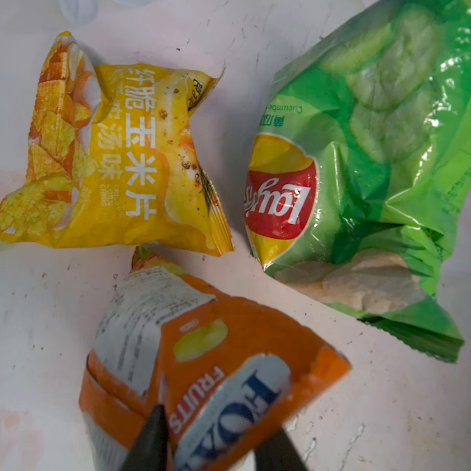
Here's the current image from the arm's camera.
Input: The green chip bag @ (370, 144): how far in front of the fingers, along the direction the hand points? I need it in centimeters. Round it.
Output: 9 centimetres
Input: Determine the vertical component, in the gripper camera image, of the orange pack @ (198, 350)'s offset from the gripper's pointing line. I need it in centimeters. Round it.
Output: 2 centimetres up
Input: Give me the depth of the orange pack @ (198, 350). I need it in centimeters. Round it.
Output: 8 centimetres
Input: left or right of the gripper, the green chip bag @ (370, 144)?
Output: right
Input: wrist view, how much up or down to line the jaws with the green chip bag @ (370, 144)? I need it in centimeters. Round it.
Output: 6 centimetres up
